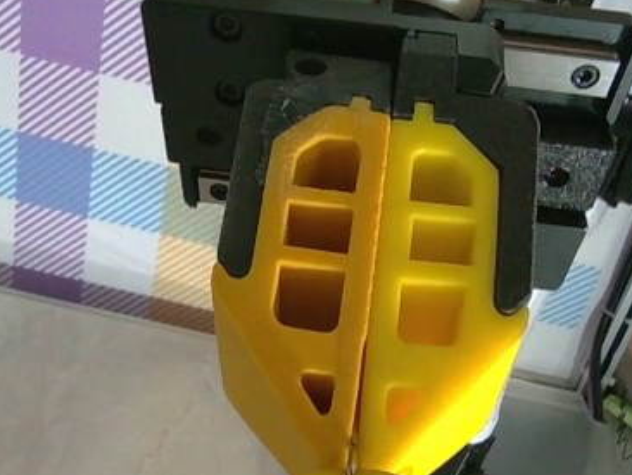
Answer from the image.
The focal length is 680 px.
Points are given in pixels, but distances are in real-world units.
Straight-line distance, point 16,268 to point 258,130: 83.0 cm.
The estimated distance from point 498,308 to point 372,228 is 2.3 cm.
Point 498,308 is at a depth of 10.2 cm.
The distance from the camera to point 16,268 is 85.9 cm.
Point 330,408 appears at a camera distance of 9.7 cm.
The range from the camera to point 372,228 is 10.5 cm.
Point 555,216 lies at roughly 15.9 cm from the camera.
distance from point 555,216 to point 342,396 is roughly 8.6 cm
